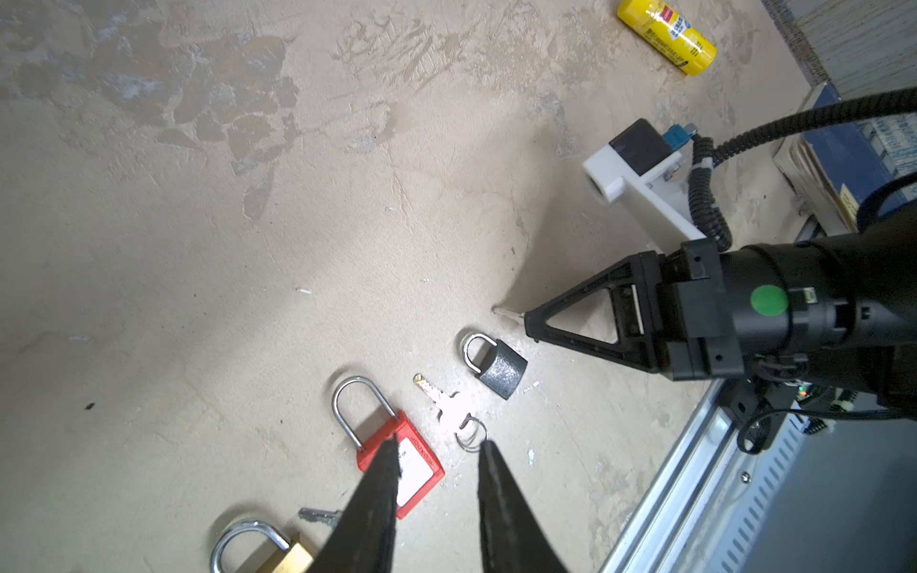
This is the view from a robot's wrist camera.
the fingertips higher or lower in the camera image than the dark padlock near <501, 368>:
lower
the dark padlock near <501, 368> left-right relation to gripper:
right
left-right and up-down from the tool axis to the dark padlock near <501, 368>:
right by 4.7cm / down by 7.3cm
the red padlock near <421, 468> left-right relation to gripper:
left
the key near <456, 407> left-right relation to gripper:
right
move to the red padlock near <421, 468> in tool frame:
left by 1.0cm / down by 10.8cm / forward by 7.2cm
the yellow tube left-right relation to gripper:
right
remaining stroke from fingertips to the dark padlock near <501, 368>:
11.9cm
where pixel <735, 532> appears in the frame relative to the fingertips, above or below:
below
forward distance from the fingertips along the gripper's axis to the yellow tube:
28.5cm
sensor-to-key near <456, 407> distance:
23.4cm
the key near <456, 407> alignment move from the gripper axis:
right by 1.4cm / down by 9.7cm
